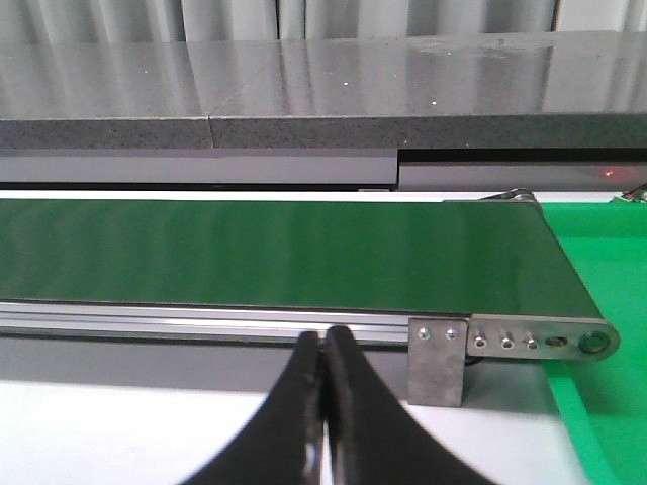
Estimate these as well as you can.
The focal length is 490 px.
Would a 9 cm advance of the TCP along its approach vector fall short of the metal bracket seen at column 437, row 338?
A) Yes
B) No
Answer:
A) Yes
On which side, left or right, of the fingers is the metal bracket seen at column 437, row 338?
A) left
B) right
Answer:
B) right
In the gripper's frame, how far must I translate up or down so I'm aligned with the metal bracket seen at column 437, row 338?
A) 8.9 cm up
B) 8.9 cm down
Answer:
B) 8.9 cm down
